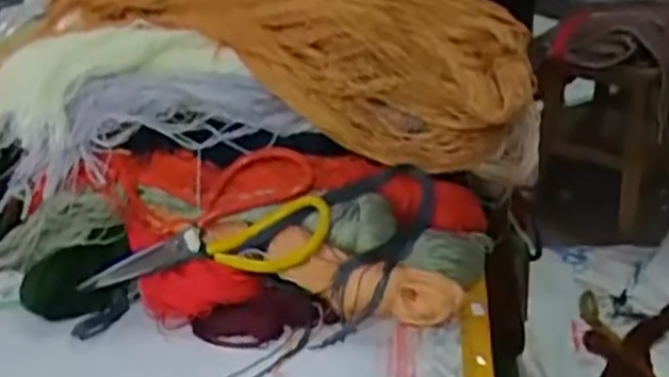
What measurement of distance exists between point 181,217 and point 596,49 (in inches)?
48.50

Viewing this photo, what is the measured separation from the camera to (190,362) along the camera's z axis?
0.614 m

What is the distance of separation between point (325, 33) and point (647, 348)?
1.043m

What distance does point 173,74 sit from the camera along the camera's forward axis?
0.683m

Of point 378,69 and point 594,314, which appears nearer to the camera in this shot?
point 378,69

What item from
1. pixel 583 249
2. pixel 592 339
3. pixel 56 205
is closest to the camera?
pixel 56 205

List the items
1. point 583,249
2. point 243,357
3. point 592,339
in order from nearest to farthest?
point 243,357 < point 592,339 < point 583,249

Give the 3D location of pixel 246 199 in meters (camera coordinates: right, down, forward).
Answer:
(-0.074, 0.009, 0.674)

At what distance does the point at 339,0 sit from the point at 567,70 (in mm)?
1248

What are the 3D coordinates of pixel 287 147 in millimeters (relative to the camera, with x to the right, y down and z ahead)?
(-41, -35, 688)

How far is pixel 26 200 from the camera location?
28.14 inches

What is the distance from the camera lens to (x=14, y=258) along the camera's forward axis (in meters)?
0.723

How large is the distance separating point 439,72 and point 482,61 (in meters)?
0.039

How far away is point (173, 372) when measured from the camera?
1.978 ft

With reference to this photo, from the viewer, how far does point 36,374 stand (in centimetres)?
60.4

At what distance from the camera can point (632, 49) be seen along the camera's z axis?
1.638m

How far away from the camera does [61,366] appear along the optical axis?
0.611m

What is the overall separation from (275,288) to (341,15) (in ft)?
0.755

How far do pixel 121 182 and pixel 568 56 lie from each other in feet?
4.143

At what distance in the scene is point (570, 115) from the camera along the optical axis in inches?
82.97

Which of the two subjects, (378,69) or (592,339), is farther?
(592,339)

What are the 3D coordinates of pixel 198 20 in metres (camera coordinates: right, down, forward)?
(-0.126, -0.156, 0.743)
